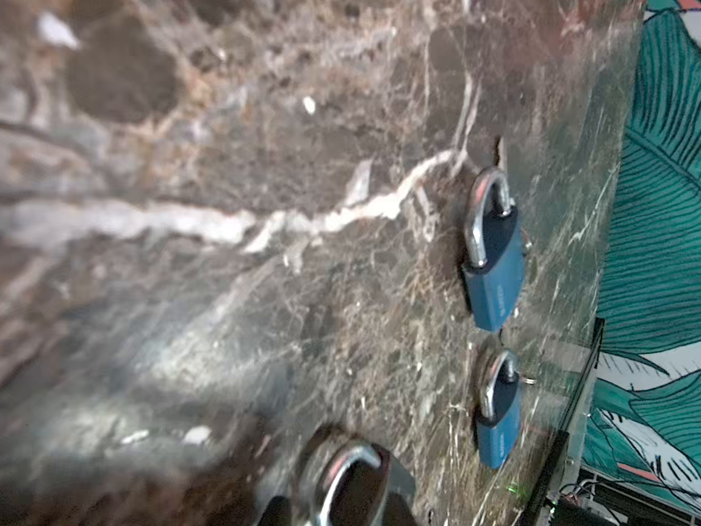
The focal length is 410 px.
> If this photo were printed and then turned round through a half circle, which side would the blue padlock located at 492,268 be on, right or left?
left
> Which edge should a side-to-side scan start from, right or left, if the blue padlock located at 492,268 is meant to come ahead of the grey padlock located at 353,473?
right
